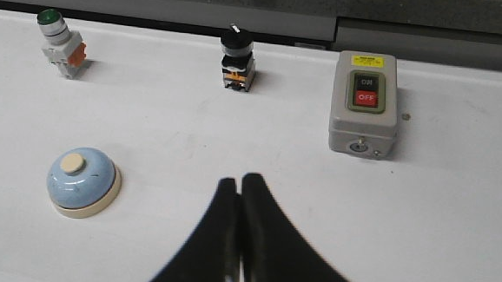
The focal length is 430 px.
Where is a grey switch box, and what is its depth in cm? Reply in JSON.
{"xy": [364, 110], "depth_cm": 38.8}
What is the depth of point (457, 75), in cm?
48.7
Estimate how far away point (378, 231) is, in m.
0.363
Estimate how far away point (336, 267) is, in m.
0.344
